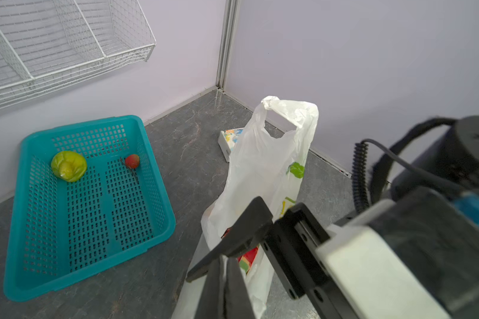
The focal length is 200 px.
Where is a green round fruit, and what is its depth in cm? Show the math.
Pixel: (68, 165)
Edge pixels: (62, 179), (75, 152)
Span in pixels = √((75 − 62)² + (179 − 152)²) = 30 px
Actual span ≈ 7.2 cm
Depth = focal length × actual span / span in pixels = 200 × 7.2 / 30 = 48.0 cm
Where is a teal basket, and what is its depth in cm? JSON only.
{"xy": [14, 229], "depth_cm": 34.8}
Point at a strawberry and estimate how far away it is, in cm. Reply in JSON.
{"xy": [132, 161], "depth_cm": 55.5}
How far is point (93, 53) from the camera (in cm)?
48.0
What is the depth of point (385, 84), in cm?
56.4
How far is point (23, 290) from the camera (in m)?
0.302
